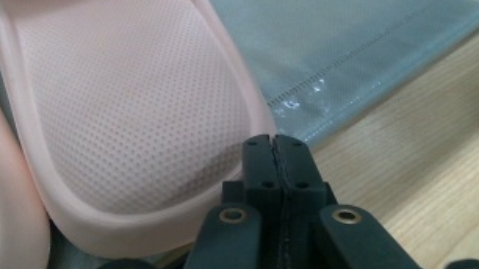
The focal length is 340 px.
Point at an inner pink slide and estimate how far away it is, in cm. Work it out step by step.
Position in the image: (140, 108)
Opposite edges: (18, 133), (237, 52)
Apparent span = sqrt((237 - 18)**2 + (133 - 52)**2) = 233 px
True span ~ 8.3 cm
Distance from the camera = focal length * true span / apparent span = 340 * 8.3 / 233 = 12.1 cm
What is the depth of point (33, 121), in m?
0.116
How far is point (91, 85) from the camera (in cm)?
12.3
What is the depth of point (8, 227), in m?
0.101
